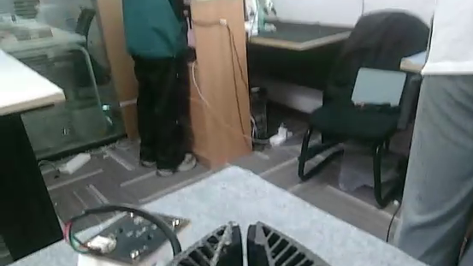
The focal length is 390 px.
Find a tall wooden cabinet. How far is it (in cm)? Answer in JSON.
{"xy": [215, 71], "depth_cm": 179.4}
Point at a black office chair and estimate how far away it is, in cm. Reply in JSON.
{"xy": [372, 63], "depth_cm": 163.7}
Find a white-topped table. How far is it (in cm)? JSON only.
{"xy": [26, 84], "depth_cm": 113.3}
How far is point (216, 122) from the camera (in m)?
1.902
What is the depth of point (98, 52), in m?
2.150
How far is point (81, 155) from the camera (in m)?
2.152
